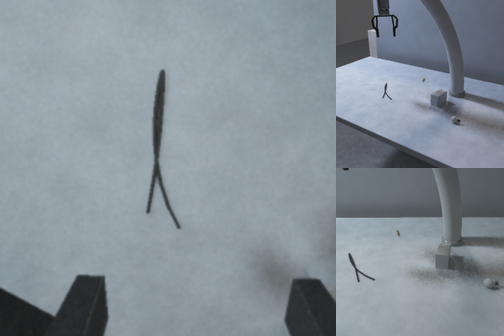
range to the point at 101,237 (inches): 18.1
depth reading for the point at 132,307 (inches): 19.8
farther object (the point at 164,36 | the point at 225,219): point at 225,219
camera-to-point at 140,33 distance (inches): 14.9
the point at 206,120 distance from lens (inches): 16.1
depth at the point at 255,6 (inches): 14.6
